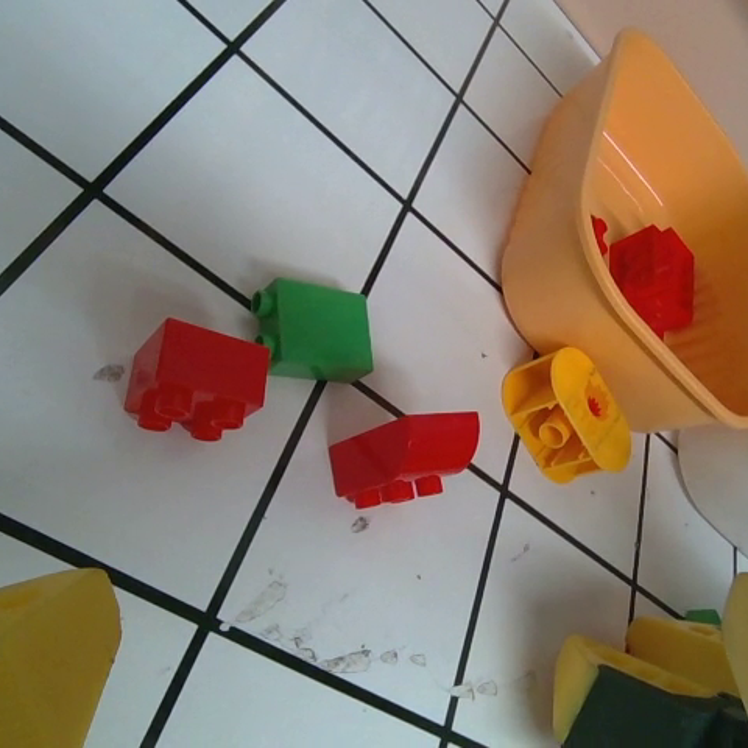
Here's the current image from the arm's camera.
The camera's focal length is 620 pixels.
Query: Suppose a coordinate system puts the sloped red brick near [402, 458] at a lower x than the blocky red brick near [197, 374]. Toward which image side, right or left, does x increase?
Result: left
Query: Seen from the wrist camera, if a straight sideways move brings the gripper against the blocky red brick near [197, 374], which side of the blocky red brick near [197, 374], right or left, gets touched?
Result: right
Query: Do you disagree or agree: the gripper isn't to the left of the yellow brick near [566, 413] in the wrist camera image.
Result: disagree
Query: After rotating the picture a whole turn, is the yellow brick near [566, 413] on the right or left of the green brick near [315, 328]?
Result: right
